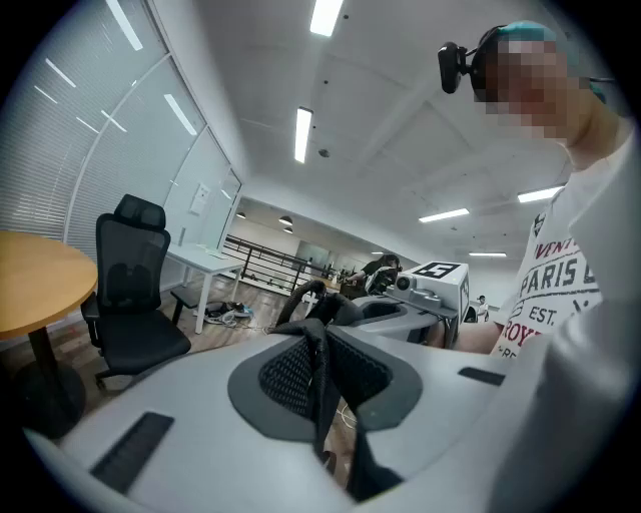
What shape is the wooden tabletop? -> Round
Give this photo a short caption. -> Wide-angle robot view of a bright office
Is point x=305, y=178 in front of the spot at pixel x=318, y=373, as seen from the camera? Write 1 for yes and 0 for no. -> 0
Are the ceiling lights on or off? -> The ceiling lights are on.
